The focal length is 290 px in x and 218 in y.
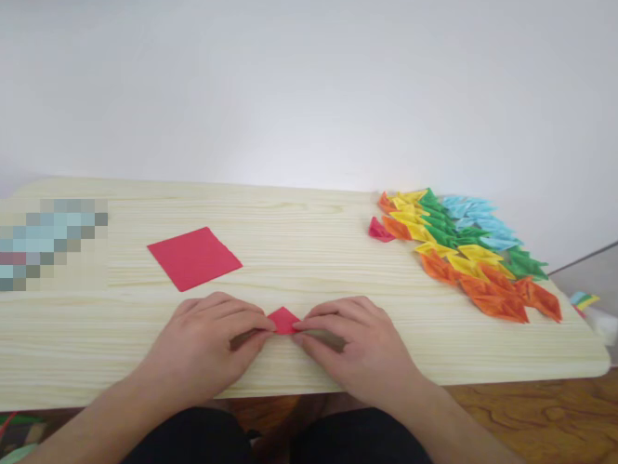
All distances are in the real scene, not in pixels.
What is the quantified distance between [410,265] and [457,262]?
0.237 feet

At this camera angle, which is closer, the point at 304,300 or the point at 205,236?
the point at 304,300

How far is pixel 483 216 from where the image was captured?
0.535m

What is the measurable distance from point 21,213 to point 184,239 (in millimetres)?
192

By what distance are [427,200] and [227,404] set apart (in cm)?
55.5

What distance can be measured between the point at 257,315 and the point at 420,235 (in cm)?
30.6

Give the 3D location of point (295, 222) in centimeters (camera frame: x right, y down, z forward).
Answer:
(-2.3, -1.9, 46.2)

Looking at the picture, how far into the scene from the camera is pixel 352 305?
0.315 m

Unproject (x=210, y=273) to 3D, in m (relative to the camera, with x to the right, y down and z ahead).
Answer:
(-0.125, 0.070, 0.367)

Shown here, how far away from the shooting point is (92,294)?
0.320m

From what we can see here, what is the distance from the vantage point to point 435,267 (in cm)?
42.8

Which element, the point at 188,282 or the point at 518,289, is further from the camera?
the point at 518,289

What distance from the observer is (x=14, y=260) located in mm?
342

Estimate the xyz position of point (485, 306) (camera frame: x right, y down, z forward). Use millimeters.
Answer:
(234, 132, 398)

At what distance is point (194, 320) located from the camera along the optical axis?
0.261 m

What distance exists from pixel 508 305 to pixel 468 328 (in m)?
0.077

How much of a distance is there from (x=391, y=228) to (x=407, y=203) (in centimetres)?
8.5

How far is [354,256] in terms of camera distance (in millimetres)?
429

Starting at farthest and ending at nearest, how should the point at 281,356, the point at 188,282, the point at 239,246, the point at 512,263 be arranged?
the point at 512,263 > the point at 239,246 > the point at 188,282 > the point at 281,356

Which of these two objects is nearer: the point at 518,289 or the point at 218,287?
the point at 218,287

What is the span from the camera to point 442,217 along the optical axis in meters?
0.509

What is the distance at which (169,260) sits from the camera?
0.367 metres

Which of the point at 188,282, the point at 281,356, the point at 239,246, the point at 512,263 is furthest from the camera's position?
the point at 512,263
